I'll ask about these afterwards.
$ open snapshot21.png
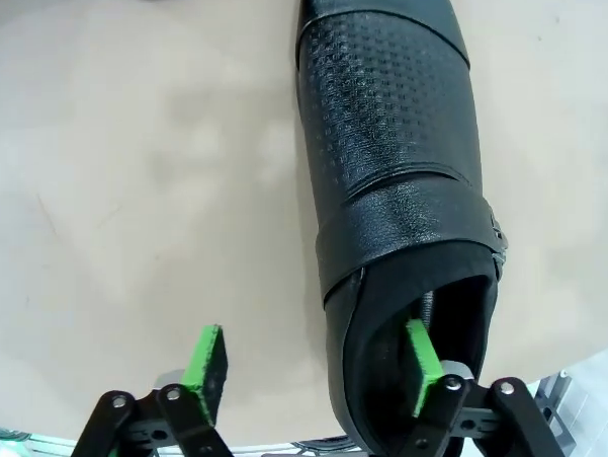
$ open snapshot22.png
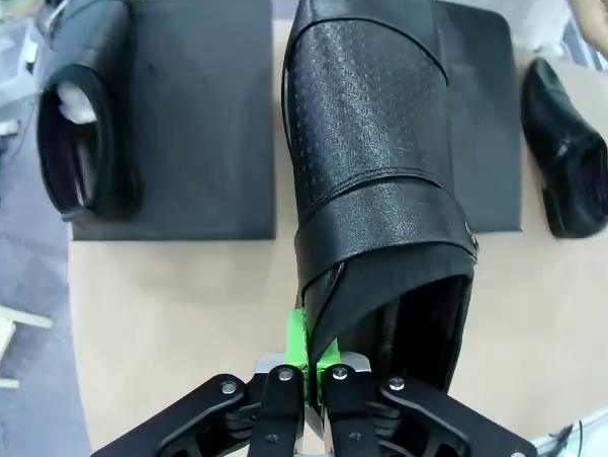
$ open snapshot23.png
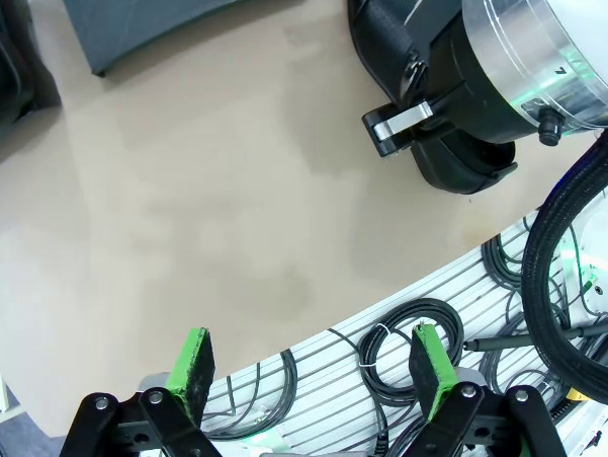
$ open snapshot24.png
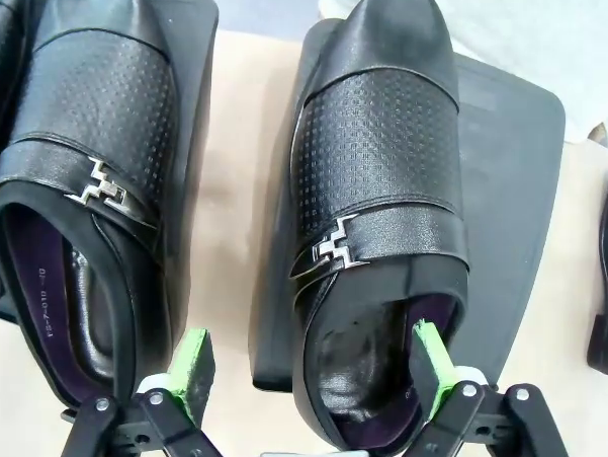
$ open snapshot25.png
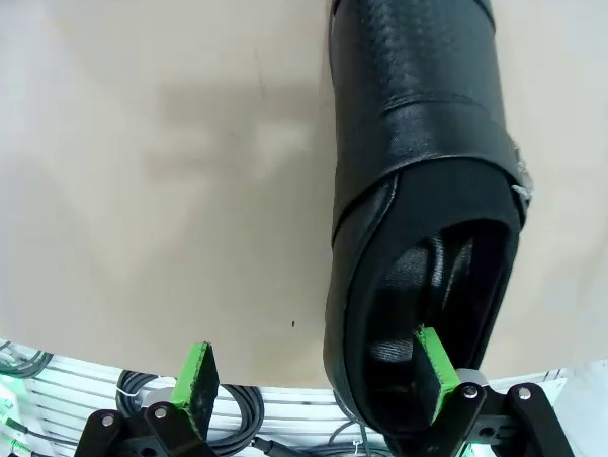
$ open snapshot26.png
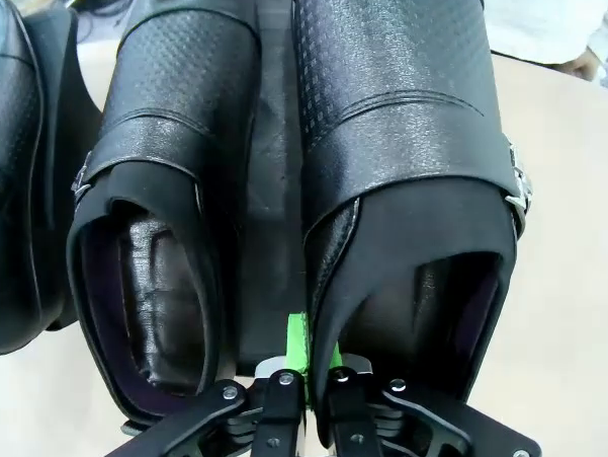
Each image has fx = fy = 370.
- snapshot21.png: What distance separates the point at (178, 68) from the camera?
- 0.161 meters.
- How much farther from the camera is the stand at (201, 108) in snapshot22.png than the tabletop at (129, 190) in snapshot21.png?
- 0.147 meters.
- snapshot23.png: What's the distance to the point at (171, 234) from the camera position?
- 0.331 meters.
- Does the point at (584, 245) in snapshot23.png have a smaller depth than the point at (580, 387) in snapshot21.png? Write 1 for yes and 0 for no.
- 1
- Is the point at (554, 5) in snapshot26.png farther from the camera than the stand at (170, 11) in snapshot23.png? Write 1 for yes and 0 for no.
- 1
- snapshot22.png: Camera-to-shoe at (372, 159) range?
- 0.116 meters.
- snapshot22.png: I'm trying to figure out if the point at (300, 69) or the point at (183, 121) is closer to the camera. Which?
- The point at (300, 69).
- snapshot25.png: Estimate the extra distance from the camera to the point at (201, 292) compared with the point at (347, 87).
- 0.070 meters.
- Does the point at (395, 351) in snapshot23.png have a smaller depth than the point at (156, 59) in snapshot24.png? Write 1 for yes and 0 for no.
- 0
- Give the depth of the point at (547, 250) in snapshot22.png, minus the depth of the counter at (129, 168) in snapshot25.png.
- 0.253 meters.
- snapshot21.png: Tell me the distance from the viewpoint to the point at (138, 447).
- 0.087 meters.
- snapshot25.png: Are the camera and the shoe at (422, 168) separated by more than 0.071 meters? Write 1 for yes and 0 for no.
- 1
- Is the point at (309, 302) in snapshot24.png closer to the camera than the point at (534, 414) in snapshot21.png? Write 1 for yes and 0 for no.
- 0
